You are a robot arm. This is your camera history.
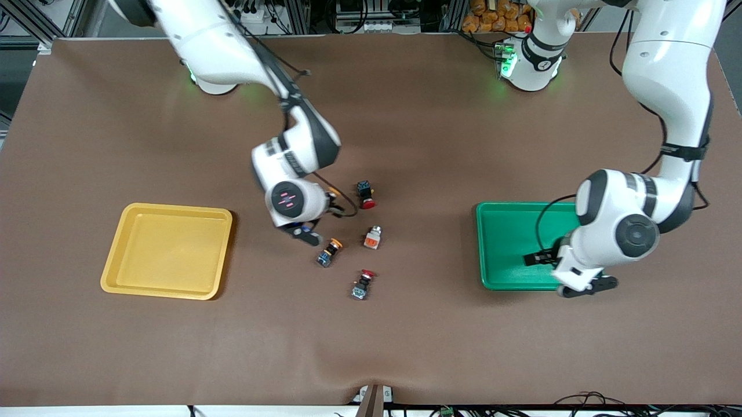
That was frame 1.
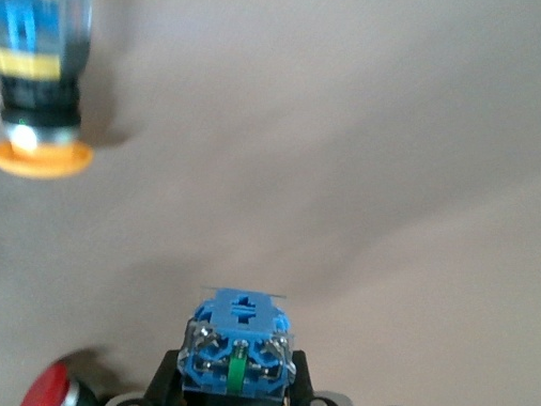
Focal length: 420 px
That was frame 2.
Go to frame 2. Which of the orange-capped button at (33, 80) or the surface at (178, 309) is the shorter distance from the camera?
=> the orange-capped button at (33, 80)
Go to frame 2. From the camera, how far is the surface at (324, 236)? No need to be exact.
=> approximately 23 centimetres
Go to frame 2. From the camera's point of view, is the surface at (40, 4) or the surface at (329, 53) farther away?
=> the surface at (329, 53)
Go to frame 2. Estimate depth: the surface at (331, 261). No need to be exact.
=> approximately 23 centimetres
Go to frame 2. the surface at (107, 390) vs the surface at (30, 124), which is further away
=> the surface at (107, 390)
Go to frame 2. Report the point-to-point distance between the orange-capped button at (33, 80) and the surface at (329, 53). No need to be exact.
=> approximately 12 centimetres
